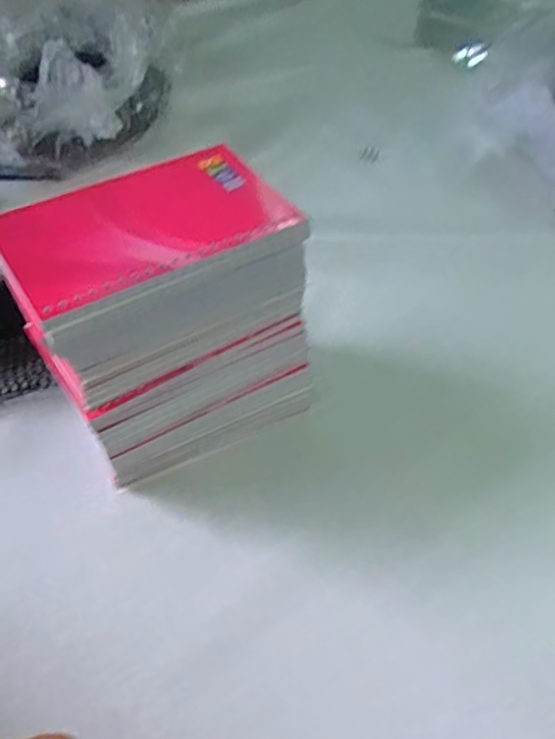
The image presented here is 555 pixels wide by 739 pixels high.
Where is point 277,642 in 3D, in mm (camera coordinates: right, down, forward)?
(0, 135, 300)

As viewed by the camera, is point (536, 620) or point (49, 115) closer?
point (536, 620)

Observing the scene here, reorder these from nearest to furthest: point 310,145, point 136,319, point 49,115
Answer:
1. point 136,319
2. point 49,115
3. point 310,145

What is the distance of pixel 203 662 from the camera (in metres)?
0.29

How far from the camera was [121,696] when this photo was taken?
28.2cm

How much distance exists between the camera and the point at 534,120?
55.1cm

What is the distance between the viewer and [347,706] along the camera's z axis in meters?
0.28

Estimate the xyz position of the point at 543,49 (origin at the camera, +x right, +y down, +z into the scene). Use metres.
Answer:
(0.276, -0.332, 0.622)

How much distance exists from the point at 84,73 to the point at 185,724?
1.671 feet

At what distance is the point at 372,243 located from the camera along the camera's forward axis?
503mm

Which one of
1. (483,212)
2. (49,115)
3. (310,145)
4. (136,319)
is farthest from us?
(310,145)

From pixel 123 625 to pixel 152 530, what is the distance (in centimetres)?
5.1

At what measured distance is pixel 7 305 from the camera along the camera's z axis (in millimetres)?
403

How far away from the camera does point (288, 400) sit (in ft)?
1.23

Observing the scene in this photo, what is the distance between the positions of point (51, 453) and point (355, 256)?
0.28 m

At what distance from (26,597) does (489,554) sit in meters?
0.25

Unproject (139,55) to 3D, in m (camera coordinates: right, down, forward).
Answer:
(-0.125, -0.283, 0.541)

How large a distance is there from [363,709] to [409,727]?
0.02 m

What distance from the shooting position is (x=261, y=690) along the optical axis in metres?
0.29

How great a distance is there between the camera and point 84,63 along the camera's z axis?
1.749 ft

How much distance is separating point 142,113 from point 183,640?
1.577 feet

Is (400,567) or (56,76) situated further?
(56,76)

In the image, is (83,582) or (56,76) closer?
(83,582)
